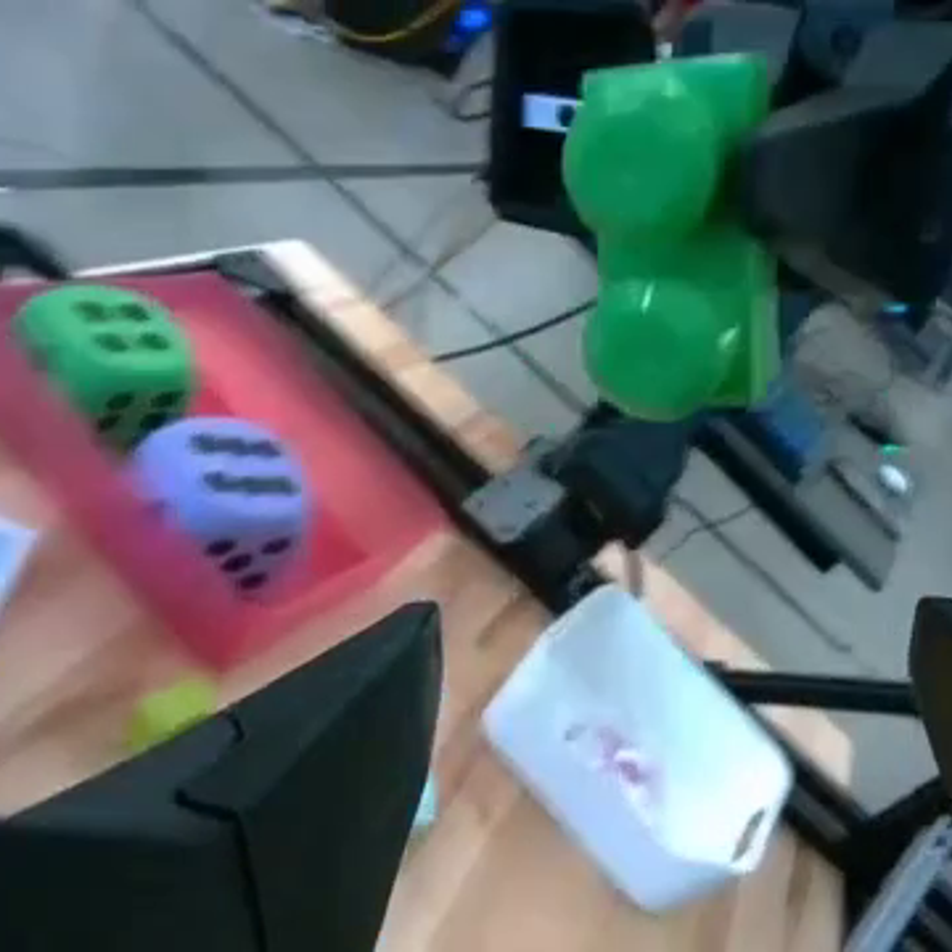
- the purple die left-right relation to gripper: left
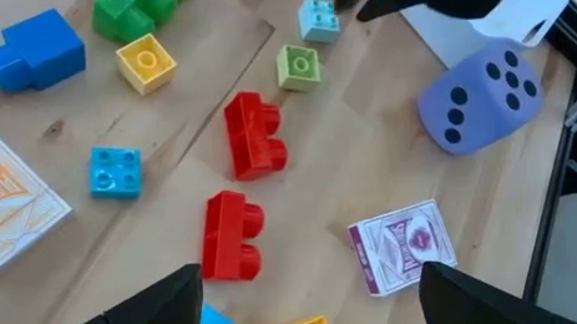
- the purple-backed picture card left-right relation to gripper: right
